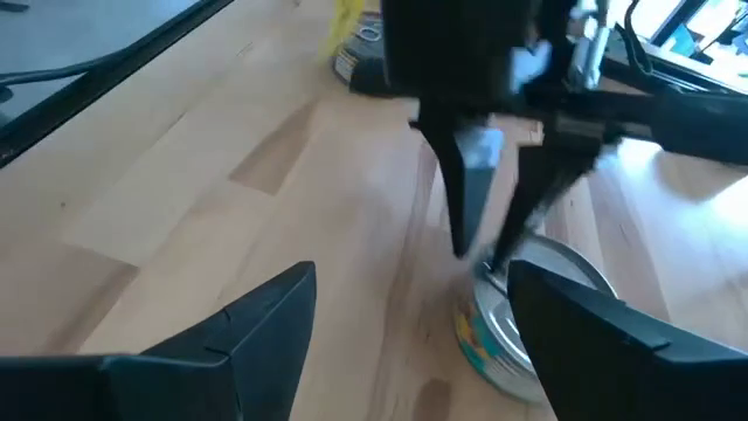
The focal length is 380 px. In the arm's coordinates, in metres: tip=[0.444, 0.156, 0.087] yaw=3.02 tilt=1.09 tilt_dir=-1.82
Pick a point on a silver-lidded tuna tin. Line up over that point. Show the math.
Silver-lidded tuna tin: pixel (492, 345)
Going straight down, the gripper lands at: (358, 379)
Offset right in the picture ~ 0.064 m
Offset up in the picture ~ 0.017 m
Picture right, in the arm's axes = (cos(yaw), sin(yaw)) = (cos(3.02), sin(3.02)) = (-0.993, 0.121)
Picture up, in the arm's axes = (-sin(yaw), cos(yaw)) = (-0.121, -0.993)
Move = offset right * picture right + offset up * picture up = 0.064 * (-0.993, 0.121) + 0.017 * (-0.121, -0.993) = (-0.066, -0.009) m
New position = tip + move = (0.444, 0.156) + (-0.066, -0.009) = (0.378, 0.147) m
Length of the move = sqrt((-0.066)**2 + (-0.009)**2) = 0.067 m
Lined up to begin with (within 0.02 m)? 0.067 >= 0.02, so no
